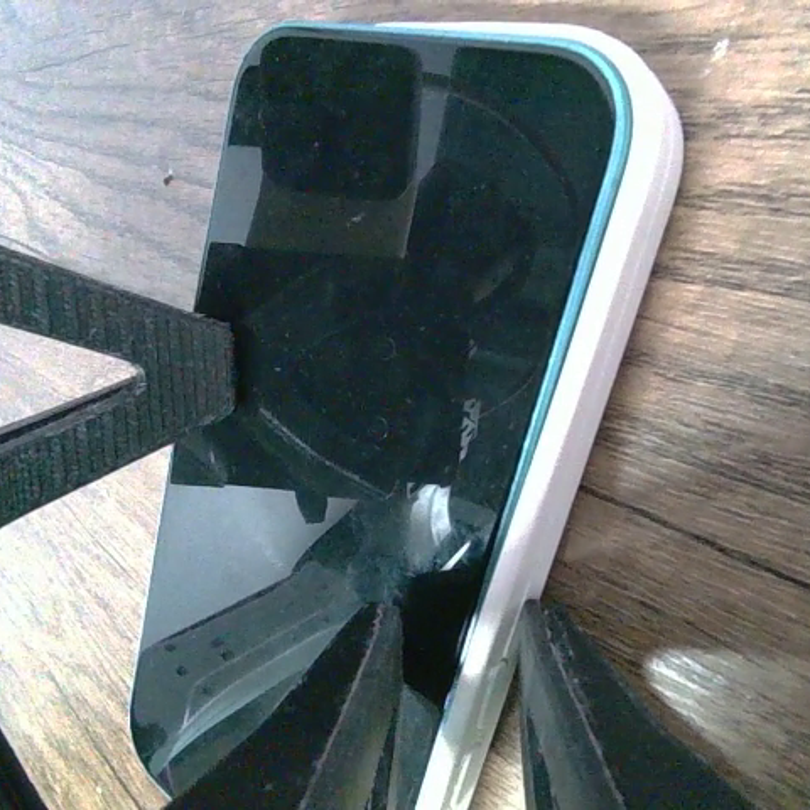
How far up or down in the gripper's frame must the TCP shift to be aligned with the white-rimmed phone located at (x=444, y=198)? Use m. up 0.06
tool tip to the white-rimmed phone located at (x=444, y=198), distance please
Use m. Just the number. 0.06
